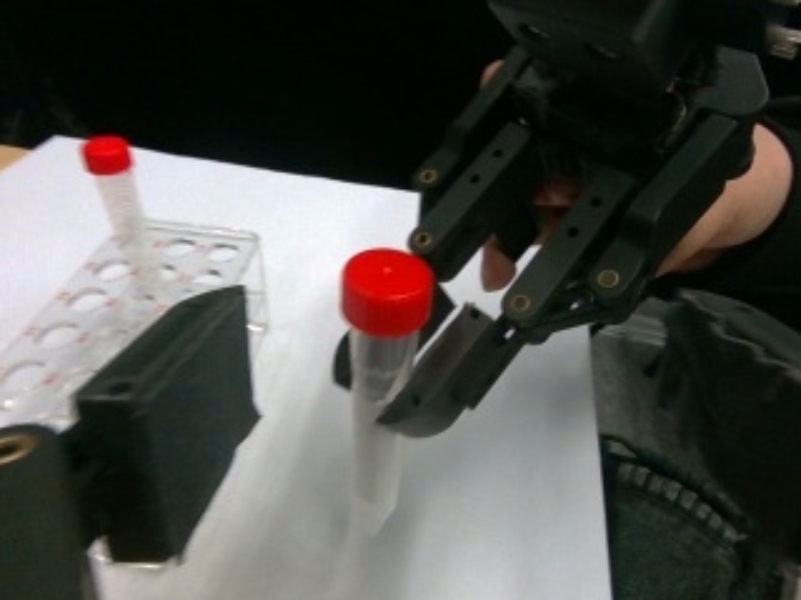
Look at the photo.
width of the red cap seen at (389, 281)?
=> 2.0 cm
